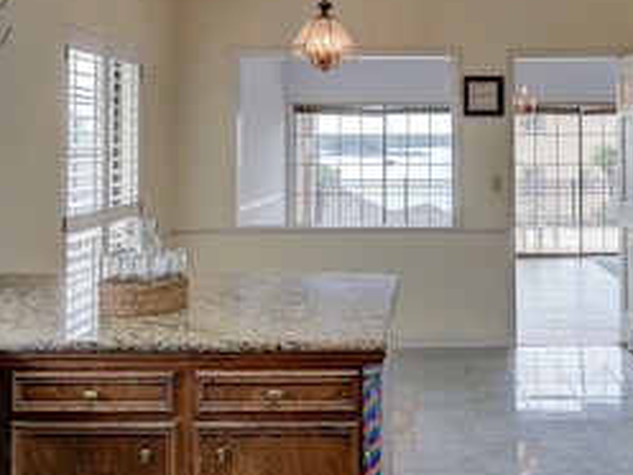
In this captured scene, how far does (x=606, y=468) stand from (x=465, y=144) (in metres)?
2.52

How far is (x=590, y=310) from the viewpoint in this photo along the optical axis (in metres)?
6.66

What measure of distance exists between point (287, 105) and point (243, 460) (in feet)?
22.6

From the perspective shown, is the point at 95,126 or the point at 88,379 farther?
the point at 95,126

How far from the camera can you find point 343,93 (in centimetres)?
876

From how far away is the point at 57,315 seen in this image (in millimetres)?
2547

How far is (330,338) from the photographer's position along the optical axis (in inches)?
83.7

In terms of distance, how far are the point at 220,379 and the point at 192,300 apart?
55 centimetres

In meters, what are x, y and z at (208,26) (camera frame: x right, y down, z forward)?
(-0.76, -1.52, 5.43)

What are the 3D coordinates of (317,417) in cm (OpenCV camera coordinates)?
(2, 47, 215)

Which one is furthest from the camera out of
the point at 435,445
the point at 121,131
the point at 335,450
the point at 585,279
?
the point at 585,279

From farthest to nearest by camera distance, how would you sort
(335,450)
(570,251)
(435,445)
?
(570,251) → (435,445) → (335,450)

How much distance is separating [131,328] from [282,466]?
1.91 feet

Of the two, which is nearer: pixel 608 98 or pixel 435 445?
pixel 435 445

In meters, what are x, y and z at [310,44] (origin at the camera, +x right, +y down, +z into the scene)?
(-0.03, -1.08, 4.18)

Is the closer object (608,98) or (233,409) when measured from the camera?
(233,409)

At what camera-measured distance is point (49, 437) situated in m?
2.30

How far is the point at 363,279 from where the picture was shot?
2.92m

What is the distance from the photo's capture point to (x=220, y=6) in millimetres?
5397

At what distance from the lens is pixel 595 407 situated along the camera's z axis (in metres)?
4.22

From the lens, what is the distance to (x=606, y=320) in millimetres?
6281

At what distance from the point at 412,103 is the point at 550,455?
5714 mm

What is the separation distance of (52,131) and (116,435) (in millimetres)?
1994
